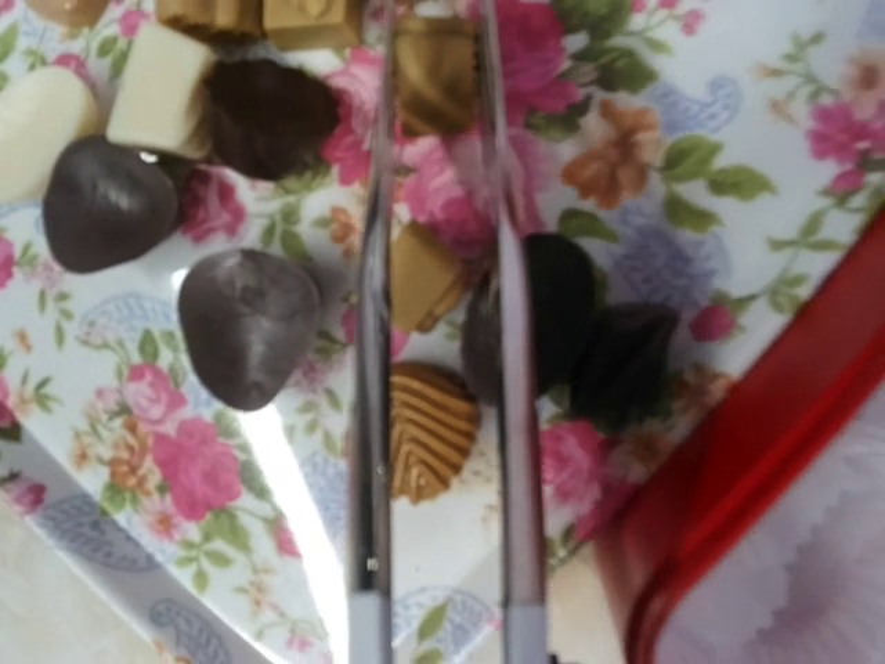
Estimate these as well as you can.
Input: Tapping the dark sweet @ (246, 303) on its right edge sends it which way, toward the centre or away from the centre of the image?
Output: away from the centre
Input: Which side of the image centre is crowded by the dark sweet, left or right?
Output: left
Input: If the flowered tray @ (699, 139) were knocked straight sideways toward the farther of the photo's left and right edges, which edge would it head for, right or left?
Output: left
